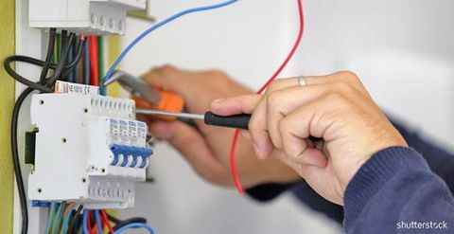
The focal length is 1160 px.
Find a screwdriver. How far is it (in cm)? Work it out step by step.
Pixel: (211, 118)
Opposite edges: (137, 109), (321, 139)
Apparent span = √((321 − 137)² + (139 − 109)²) = 186 px
True span ≈ 13.7 cm
Distance from the camera = focal length × true span / apparent span = 1160 × 13.7 / 186 = 85.4 cm
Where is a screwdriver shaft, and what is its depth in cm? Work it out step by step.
Pixel: (170, 114)
Opposite edges: (135, 111), (204, 117)
Apparent span = √((204 − 135)² + (117 − 111)²) = 69 px
True span ≈ 5.6 cm
Distance from the camera = focal length × true span / apparent span = 1160 × 5.6 / 69 = 94.1 cm
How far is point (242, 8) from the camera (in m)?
1.20
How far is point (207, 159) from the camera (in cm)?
118.1
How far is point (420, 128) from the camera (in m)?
1.20
